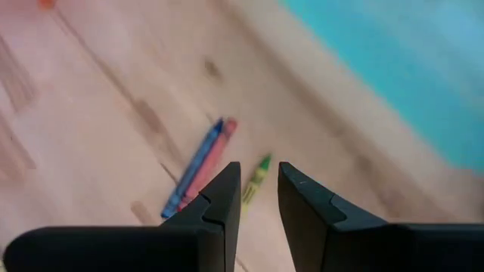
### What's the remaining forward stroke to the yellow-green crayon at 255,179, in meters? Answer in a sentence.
Counting only the direction the gripper points, the yellow-green crayon at 255,179 is ahead of the jaw tips by 0.07 m.

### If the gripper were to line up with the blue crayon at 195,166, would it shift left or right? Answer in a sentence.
Relative to the end effector, the blue crayon at 195,166 falls on the left.

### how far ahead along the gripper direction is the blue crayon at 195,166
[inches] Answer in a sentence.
Ignoring sideways offset, the blue crayon at 195,166 is ahead of the fingertips along the gripper's pointing direction by 3 in.

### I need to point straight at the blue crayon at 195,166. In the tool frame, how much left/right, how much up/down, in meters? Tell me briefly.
It's 0.05 m left and 0.04 m down.

